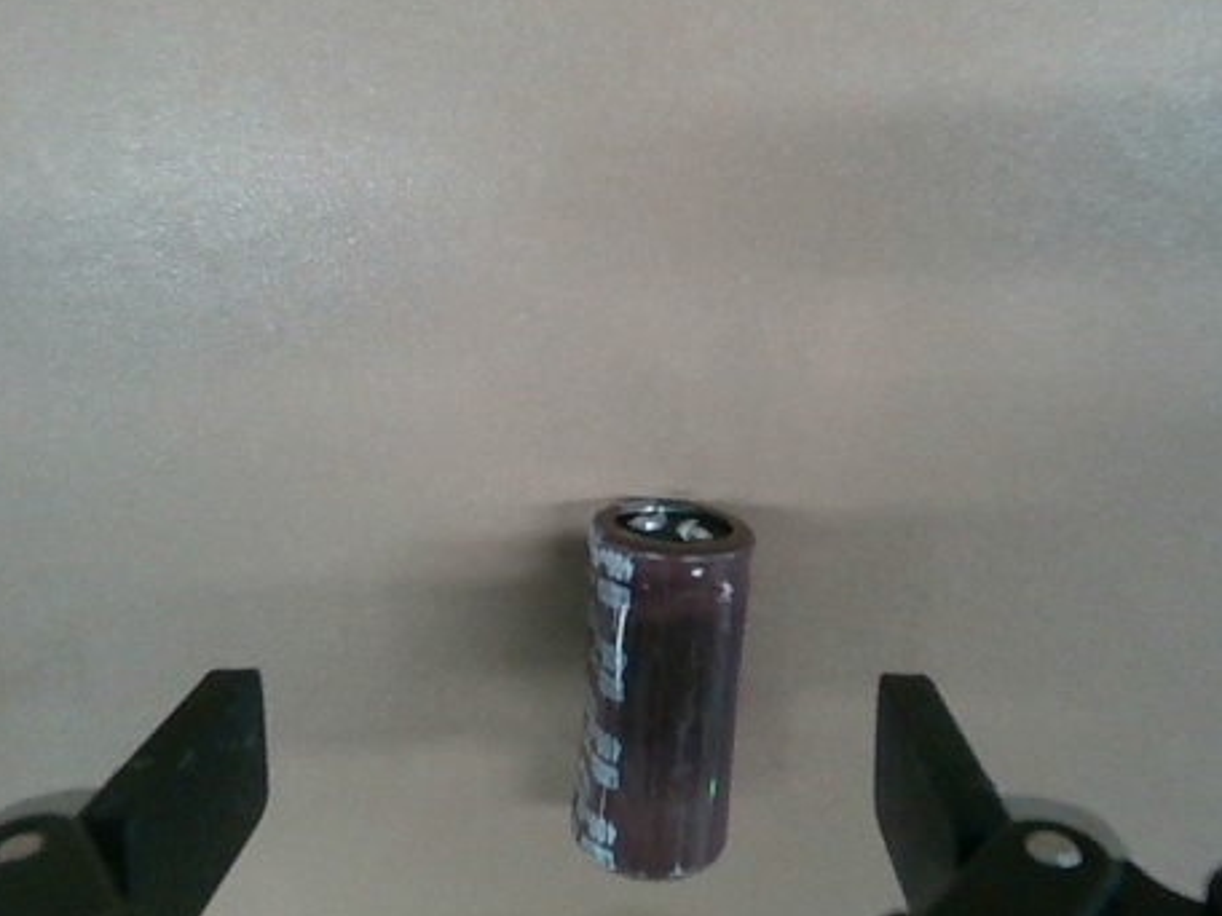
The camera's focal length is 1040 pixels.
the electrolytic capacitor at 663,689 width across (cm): 2.6
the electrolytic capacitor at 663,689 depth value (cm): 17.7
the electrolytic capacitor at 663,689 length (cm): 6.7
